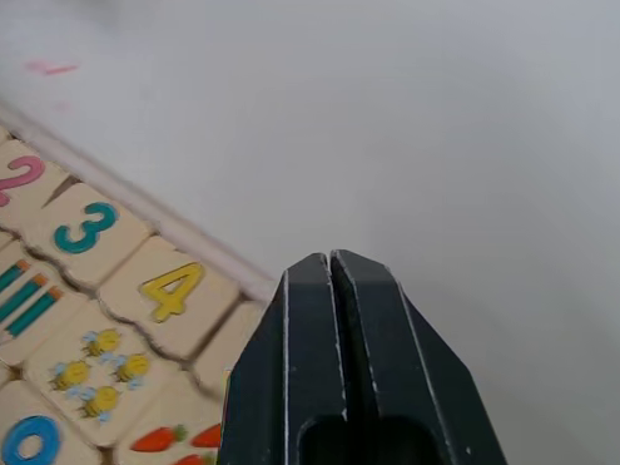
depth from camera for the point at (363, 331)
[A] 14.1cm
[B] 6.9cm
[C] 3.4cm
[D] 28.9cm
B
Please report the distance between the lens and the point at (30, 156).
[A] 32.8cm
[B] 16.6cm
B
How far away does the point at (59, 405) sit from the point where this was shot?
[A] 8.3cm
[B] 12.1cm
B
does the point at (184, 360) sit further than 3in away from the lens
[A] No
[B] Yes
B
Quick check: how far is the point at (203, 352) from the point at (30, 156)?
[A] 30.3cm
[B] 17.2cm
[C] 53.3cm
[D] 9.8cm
D
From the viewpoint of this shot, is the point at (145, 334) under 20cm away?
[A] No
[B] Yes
B
